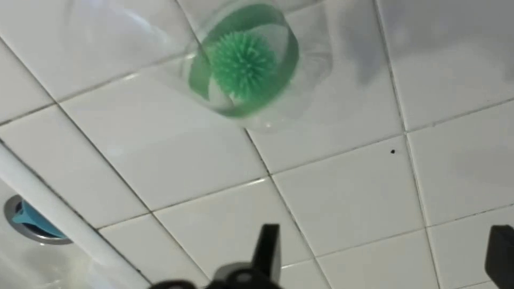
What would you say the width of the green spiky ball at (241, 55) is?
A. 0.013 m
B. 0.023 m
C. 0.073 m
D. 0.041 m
D
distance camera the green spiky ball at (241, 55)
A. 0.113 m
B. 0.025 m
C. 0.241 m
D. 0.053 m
C
